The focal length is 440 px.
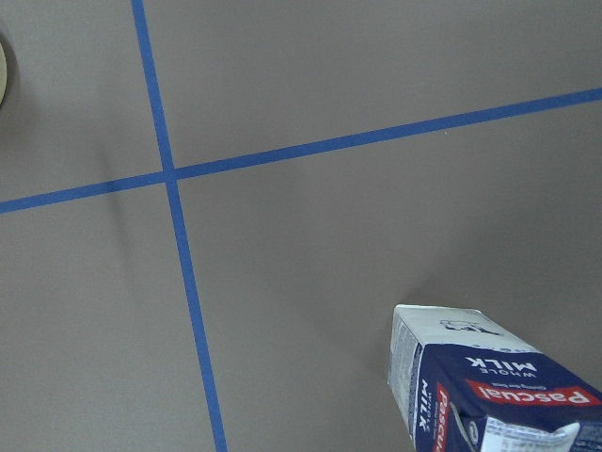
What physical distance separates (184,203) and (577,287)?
0.345 metres

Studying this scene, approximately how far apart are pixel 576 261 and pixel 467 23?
222mm

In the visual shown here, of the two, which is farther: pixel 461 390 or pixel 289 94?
pixel 289 94

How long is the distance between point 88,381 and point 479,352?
33.1 centimetres

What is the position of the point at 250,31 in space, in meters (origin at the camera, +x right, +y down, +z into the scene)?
(-0.044, -0.169, 0.377)

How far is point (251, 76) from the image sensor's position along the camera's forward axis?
1.240ft

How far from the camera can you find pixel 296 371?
0.384 metres

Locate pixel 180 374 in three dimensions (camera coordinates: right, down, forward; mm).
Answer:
(-108, 129, 389)

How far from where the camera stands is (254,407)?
38.7cm

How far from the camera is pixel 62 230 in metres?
0.389

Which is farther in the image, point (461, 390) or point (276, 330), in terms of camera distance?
point (276, 330)

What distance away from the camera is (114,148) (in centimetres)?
38.4

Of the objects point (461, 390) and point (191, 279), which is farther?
point (191, 279)

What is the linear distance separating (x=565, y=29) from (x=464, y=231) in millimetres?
189

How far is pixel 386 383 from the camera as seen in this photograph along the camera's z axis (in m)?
0.382

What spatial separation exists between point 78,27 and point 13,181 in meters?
0.147

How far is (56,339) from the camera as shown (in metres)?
0.392

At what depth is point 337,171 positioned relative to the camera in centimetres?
37.8

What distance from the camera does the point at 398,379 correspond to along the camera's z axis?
328mm

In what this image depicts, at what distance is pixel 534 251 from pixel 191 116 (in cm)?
31.7

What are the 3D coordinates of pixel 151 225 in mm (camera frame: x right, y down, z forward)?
(-132, -3, 385)
